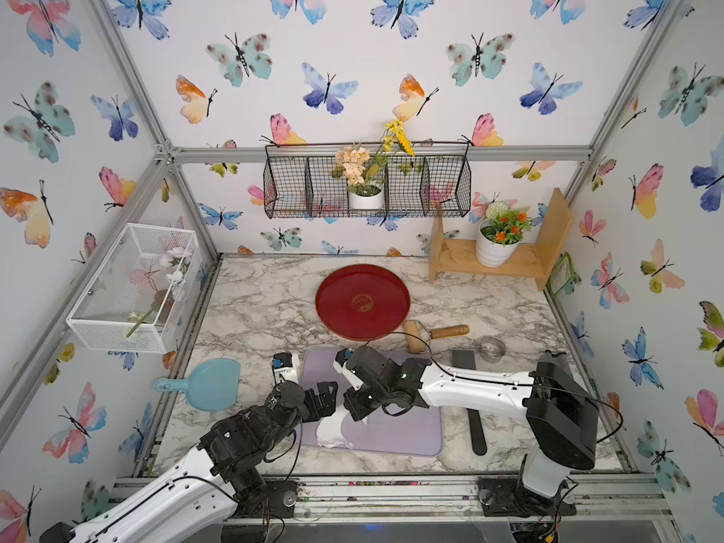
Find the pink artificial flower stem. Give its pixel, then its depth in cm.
(174, 258), 77.7 cm
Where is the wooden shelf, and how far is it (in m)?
(535, 261), 1.121 m
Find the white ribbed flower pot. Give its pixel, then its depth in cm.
(489, 254), 105.0 cm
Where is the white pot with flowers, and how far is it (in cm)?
(364, 198), 93.4 cm
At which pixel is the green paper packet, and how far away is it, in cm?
(562, 275), 112.8 cm
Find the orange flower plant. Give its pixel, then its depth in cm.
(507, 226), 99.6 cm
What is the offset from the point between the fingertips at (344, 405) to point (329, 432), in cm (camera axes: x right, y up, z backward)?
-3.9, -7.3, -2.2
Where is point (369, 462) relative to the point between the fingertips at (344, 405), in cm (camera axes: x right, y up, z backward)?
6.0, -13.0, 1.3
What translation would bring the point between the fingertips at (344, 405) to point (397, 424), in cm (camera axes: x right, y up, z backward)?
13.1, -6.0, -3.9
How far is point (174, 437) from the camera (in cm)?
83.9
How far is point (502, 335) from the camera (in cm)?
102.3
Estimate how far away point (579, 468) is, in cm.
46.2
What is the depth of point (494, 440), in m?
0.837
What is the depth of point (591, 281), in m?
0.992
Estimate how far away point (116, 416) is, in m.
0.756
